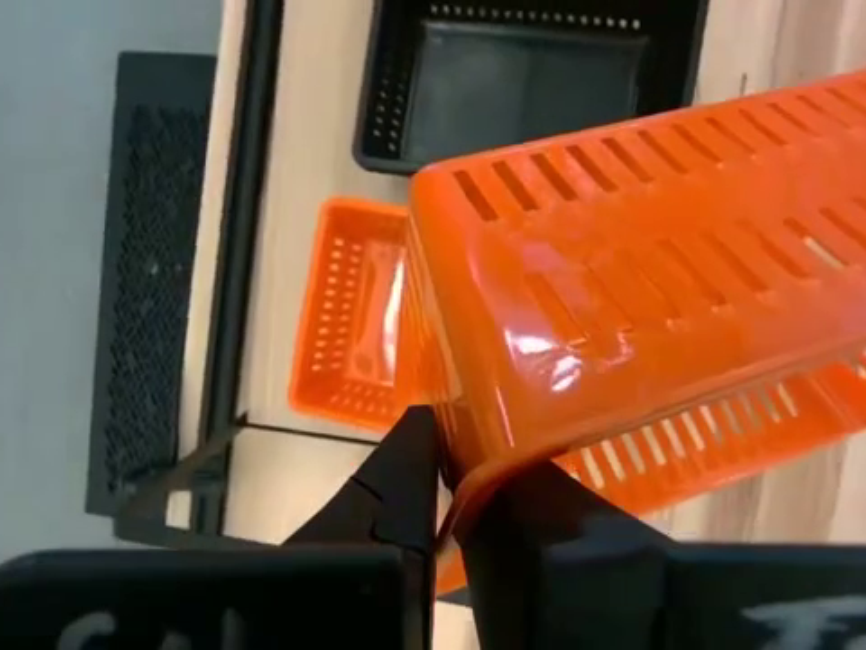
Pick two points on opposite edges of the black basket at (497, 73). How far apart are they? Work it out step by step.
True size ≈ 15.9 cm
Edges: (363, 86), (691, 86)
Apparent size = 691 - 363 = 328 px
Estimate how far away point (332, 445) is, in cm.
41.7
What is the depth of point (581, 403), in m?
0.075
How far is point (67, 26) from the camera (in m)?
1.419
